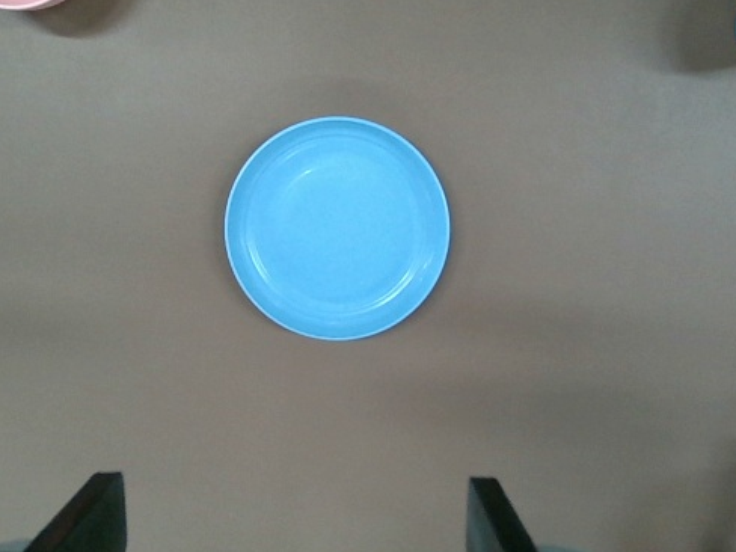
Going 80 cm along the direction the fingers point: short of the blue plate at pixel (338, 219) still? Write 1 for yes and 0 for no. 0
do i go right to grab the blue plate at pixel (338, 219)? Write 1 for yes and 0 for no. 1
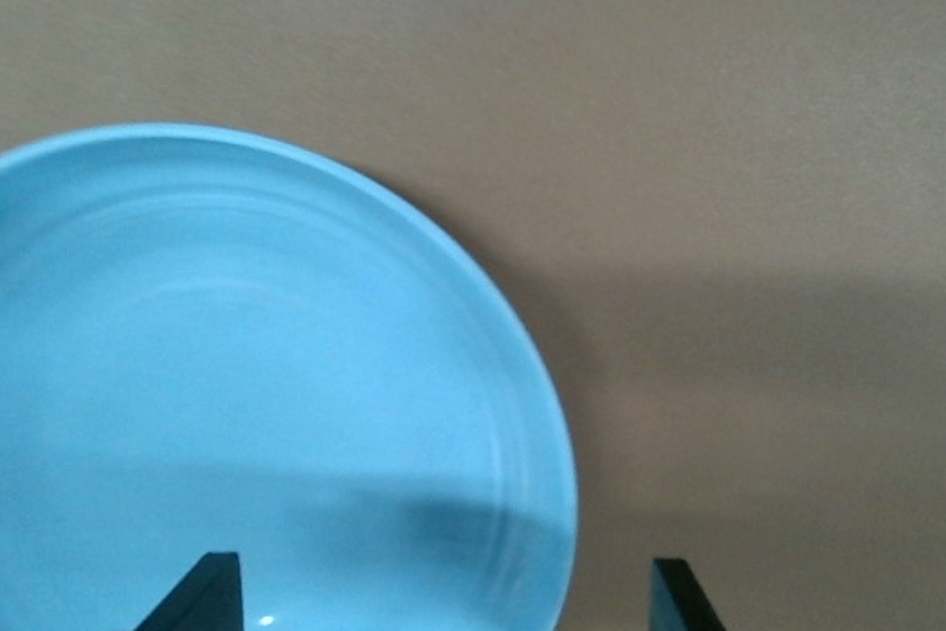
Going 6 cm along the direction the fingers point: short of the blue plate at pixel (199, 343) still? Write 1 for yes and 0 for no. 0
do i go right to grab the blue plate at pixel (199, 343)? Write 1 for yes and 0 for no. 0
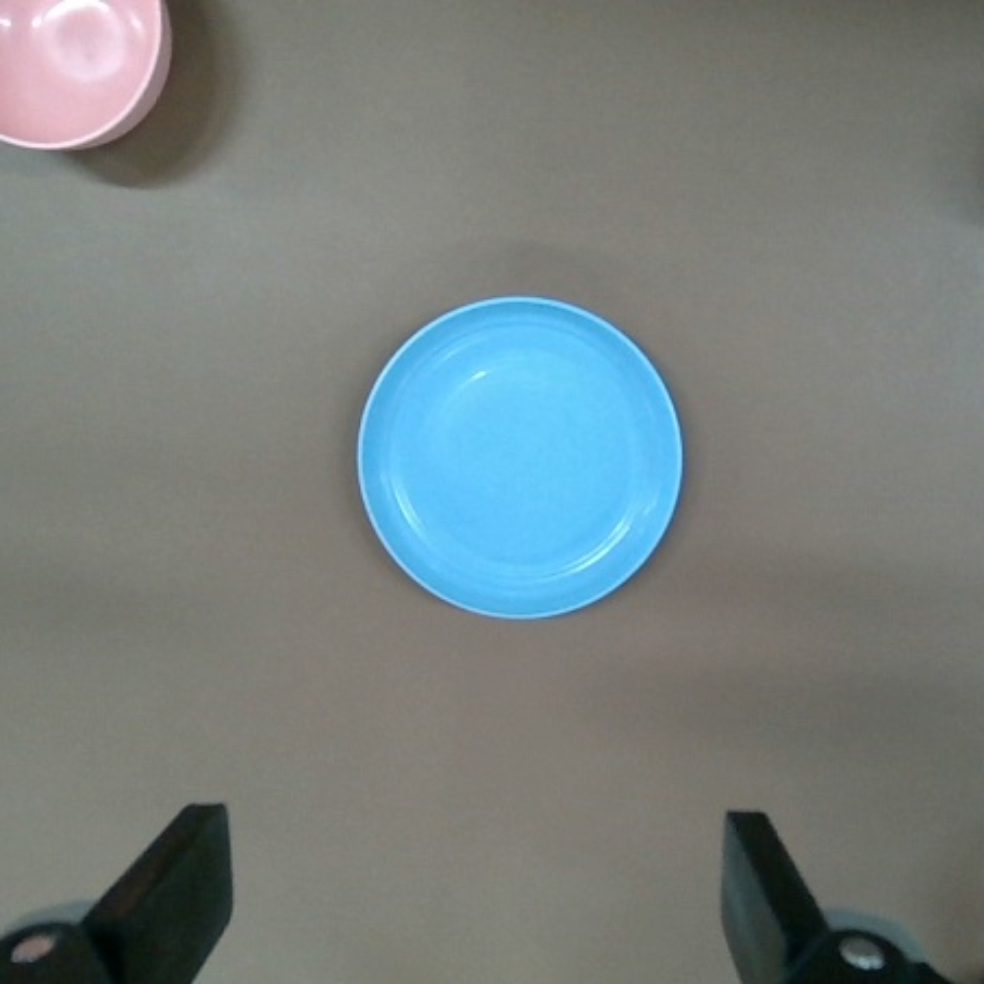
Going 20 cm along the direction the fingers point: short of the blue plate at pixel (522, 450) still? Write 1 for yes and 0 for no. 1
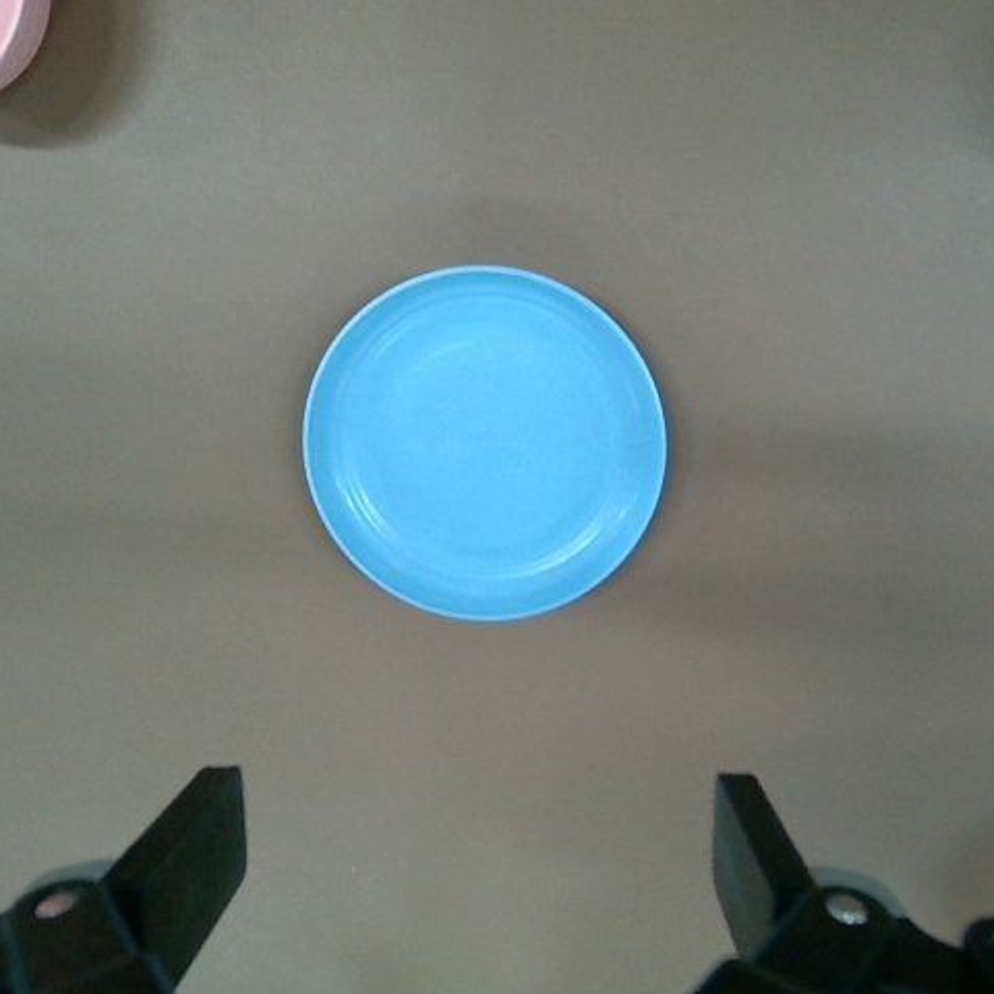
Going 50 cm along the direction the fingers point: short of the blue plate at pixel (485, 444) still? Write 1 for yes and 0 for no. 0
